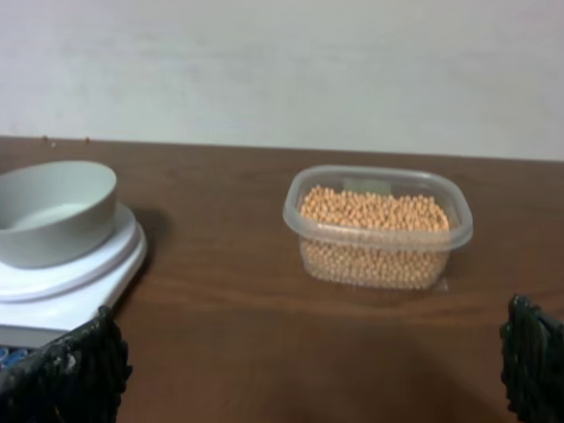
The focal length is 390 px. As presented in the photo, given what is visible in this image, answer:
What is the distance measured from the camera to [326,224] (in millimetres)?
304

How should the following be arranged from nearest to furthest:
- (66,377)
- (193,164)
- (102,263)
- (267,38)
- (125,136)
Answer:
1. (66,377)
2. (102,263)
3. (267,38)
4. (193,164)
5. (125,136)

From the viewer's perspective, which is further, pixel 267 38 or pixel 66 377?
pixel 267 38

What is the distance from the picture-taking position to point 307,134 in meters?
0.60

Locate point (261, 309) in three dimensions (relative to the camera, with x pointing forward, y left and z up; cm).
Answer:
(32.7, 1.7, -8.3)

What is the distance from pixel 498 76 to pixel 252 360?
0.50m

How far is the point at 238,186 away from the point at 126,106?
9.89 inches

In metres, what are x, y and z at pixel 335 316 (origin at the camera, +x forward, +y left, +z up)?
(0.317, -0.045, -0.087)

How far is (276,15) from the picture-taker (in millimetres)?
521

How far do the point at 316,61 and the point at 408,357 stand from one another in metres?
0.42

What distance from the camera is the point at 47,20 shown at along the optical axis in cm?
56.4

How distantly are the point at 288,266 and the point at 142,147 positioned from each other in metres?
0.38

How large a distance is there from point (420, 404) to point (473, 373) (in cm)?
5.0

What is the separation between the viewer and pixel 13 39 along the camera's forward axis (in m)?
0.58

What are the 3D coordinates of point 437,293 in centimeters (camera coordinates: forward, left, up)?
(33.6, -14.0, -7.3)

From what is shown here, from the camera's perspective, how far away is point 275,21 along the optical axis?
0.53 m

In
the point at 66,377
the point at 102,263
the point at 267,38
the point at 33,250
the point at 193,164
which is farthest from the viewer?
the point at 193,164

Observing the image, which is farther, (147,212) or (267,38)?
(267,38)

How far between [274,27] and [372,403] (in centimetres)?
47.6

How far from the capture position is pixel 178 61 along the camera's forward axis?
570 mm

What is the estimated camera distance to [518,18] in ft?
1.57

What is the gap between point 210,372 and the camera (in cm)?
27.8

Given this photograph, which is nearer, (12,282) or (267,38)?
(12,282)
